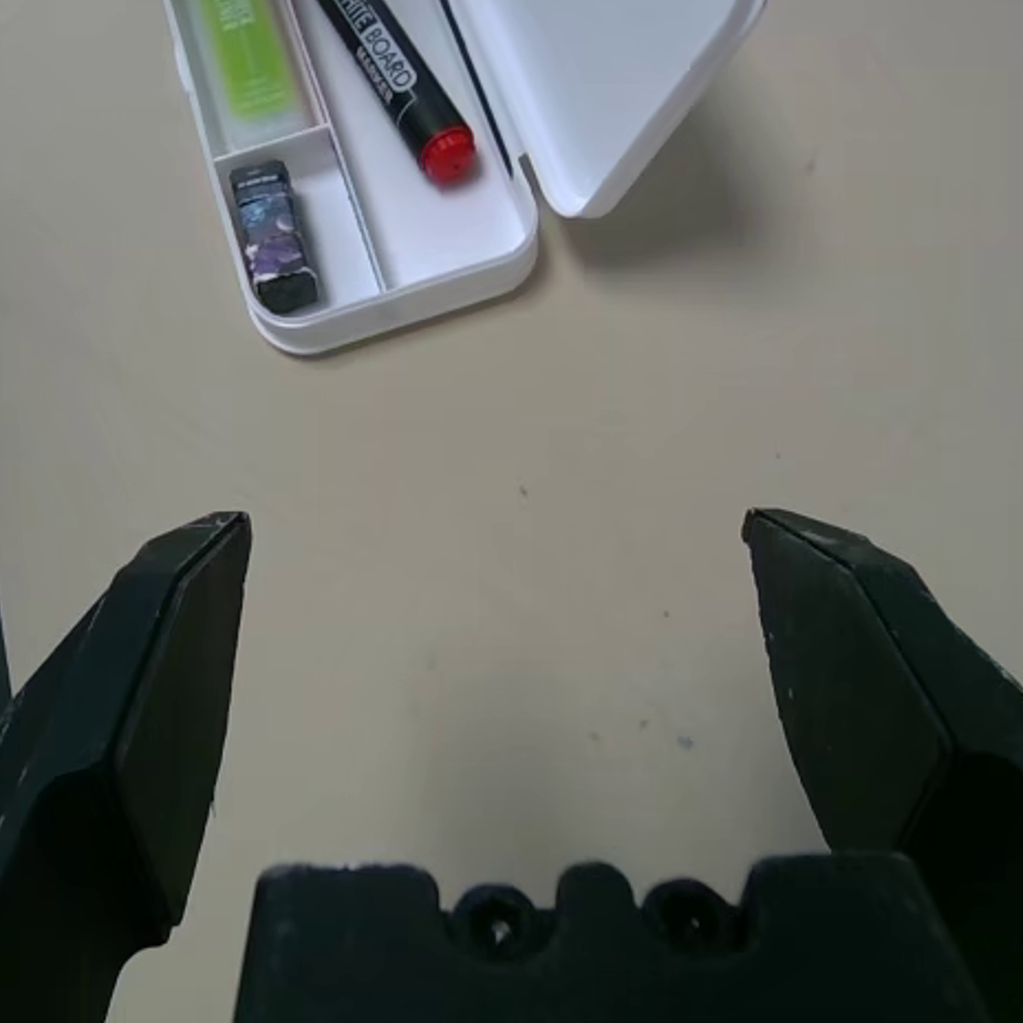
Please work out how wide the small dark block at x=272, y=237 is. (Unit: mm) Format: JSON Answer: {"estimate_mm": 18}
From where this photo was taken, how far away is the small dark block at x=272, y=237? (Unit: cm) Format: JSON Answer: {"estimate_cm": 24.6}
